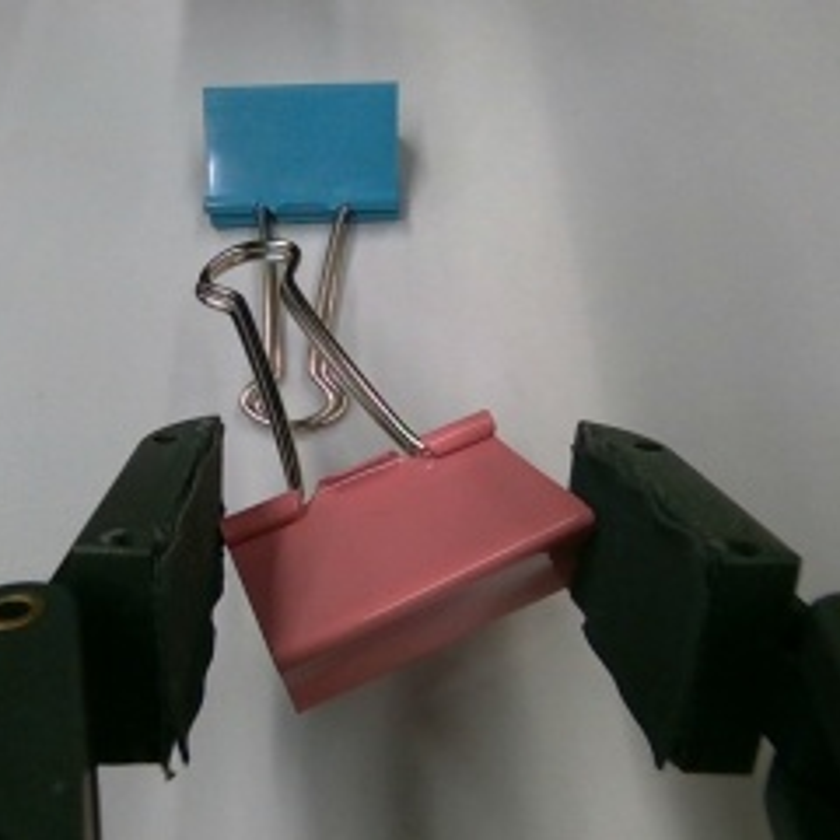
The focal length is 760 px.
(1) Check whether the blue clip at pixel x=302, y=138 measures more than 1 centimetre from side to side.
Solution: yes
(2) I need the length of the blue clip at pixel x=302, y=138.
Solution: 4.0 centimetres
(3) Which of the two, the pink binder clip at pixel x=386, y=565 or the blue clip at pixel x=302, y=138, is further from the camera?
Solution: the blue clip
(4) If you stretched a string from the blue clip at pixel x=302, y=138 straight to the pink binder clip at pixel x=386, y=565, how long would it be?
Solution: 11.0 centimetres
